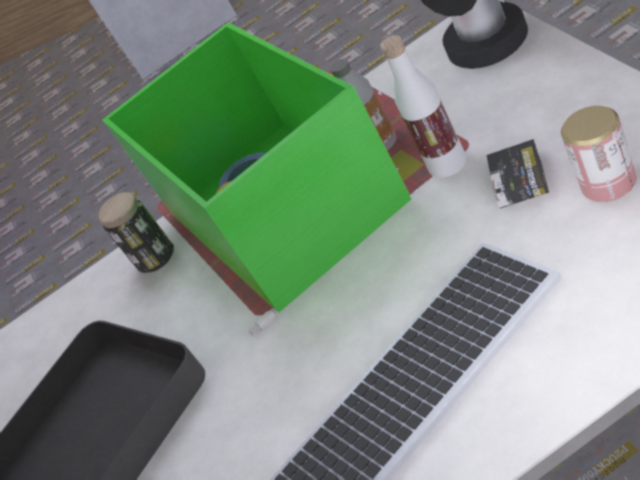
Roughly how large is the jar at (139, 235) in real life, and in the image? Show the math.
Physical size ≈ 13.8 cm
Edge pixels: (109, 199), (163, 265)
Size in pixels = √((163 - 109)² + (265 - 199)²) = 85 px
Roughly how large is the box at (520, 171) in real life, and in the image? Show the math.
Physical size ≈ 7.2 cm
Edge pixels: (491, 181), (541, 165)
Size in pixels = √((541 - 491)² + (181 - 165)²) = 52 px
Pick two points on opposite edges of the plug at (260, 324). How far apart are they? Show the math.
Physical size ≈ 4.2 cm
Edge pixels: (251, 334), (272, 313)
Size in pixels = √((272 - 251)² + (334 - 313)²) = 30 px
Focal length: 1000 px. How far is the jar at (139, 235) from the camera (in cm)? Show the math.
Distance = focal length × physical size / size in pixels = 1000 × 13.8 / 85 = 162.4 cm
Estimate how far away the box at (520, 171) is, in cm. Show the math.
Distance = focal length × physical size / size in pixels = 1000 × 7.2 / 52 = 138.5 cm
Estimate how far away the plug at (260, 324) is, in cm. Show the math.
Distance = focal length × physical size / size in pixels = 1000 × 4.2 / 30 = 140.0 cm
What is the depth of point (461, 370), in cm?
120.6
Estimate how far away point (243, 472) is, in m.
1.261
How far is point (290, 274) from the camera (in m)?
1.417
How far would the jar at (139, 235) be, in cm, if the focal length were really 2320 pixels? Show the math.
Distance = focal length × physical size / size in pixels = 2320 × 13.8 / 85 = 376.7 cm
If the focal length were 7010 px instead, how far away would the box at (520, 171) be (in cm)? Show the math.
Distance = focal length × physical size / size in pixels = 7010 × 7.2 / 52 = 970.6 cm
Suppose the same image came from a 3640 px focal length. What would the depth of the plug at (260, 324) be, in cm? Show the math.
Distance = focal length × physical size / size in pixels = 3640 × 4.2 / 30 = 509.6 cm
